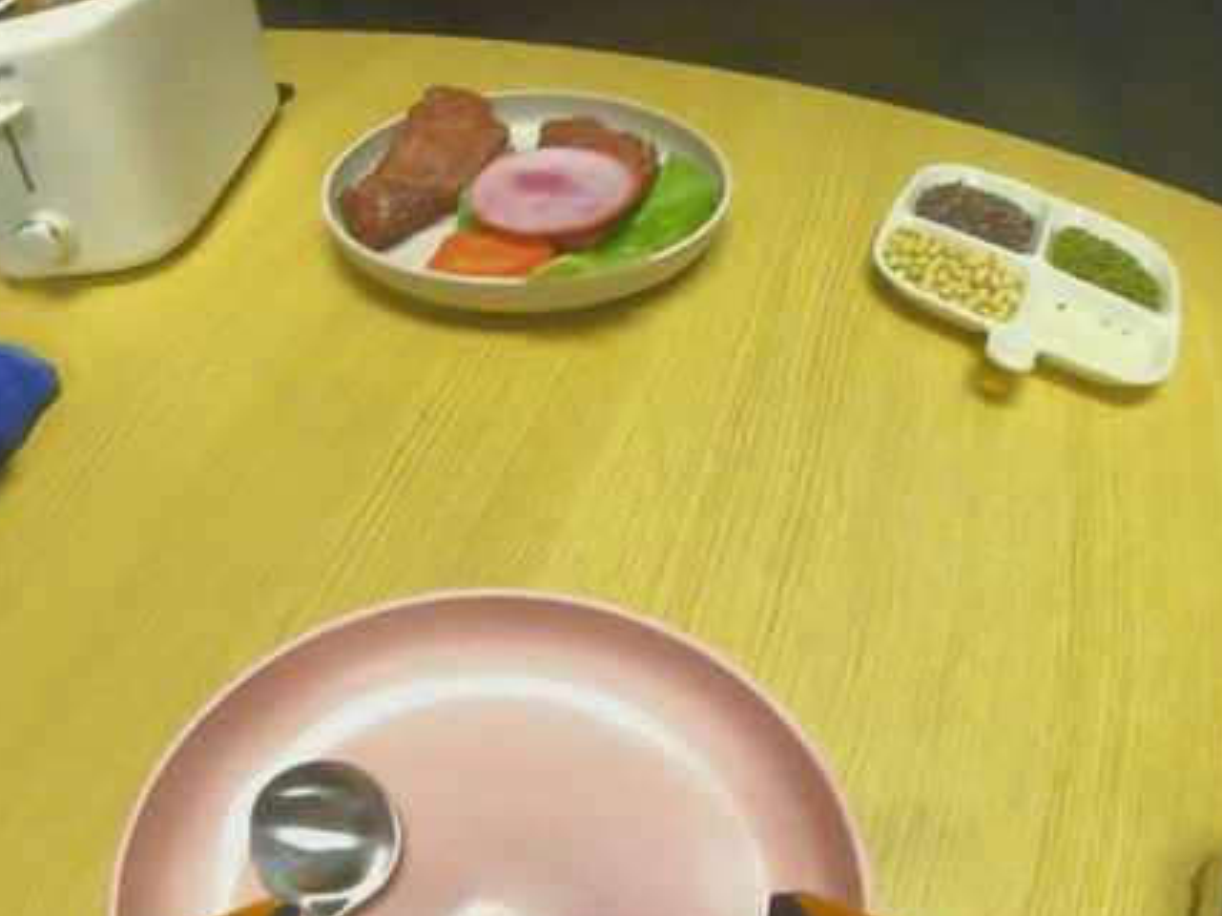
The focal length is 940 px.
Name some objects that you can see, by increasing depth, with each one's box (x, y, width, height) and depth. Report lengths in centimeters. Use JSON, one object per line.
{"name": "white food plate", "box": [318, 92, 417, 223], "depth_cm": 37.8}
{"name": "white divided tray", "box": [873, 163, 309, 223], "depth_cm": 38.4}
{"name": "green lettuce leaf", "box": [535, 155, 189, 123], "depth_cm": 43.6}
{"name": "brown meat piece", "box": [338, 86, 171, 163], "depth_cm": 45.4}

